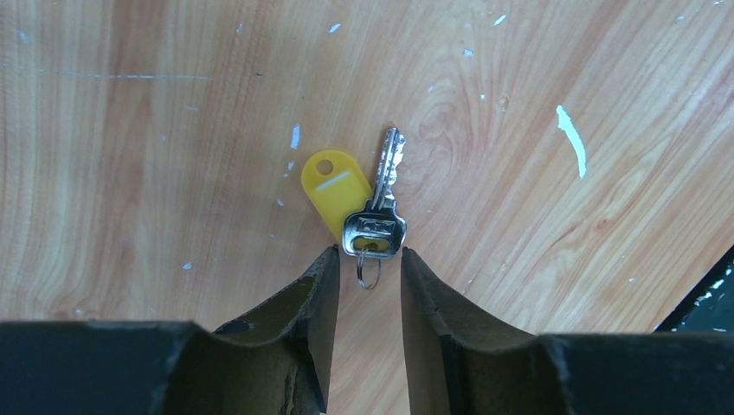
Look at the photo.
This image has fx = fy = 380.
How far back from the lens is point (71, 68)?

11.5 centimeters

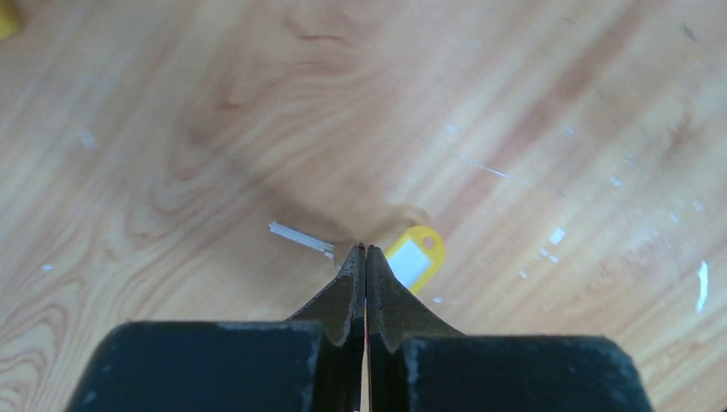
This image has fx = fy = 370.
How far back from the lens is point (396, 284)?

10.4 centimeters

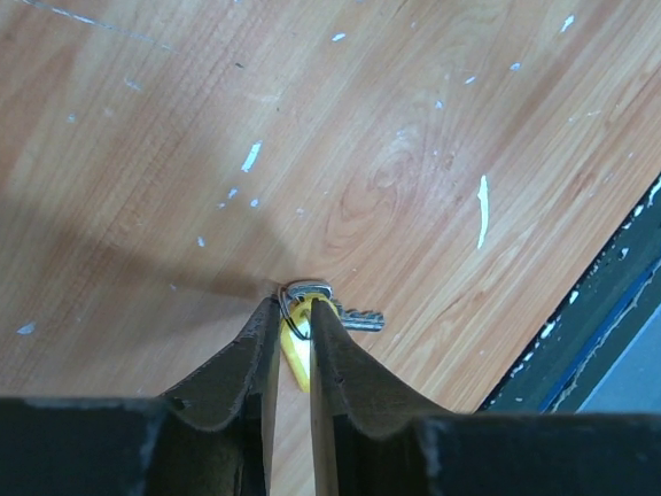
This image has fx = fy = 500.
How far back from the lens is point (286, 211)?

14.4 centimeters

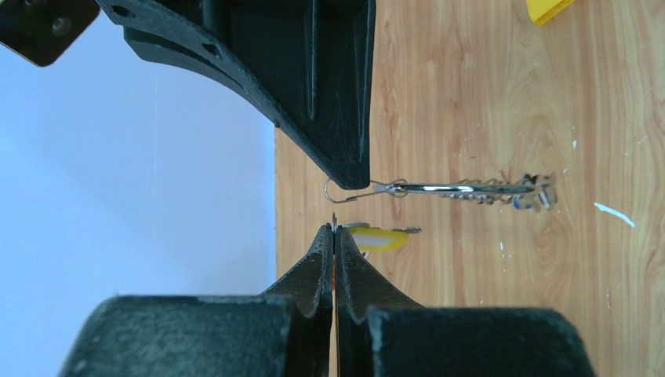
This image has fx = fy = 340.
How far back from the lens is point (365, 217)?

53.2 centimeters

